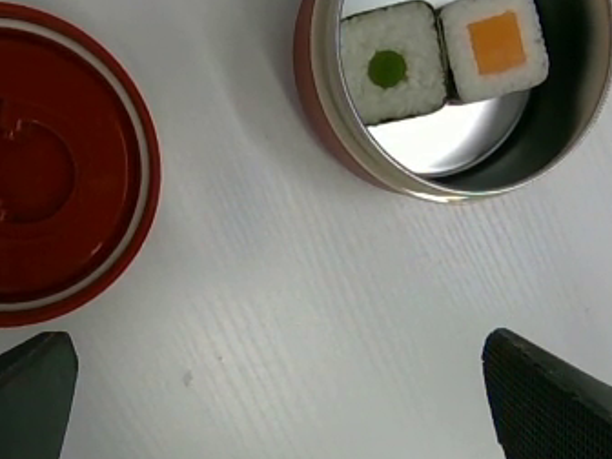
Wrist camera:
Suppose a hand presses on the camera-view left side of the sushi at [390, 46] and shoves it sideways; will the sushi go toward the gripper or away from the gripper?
away from the gripper
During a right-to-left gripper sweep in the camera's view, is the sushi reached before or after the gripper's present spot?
before
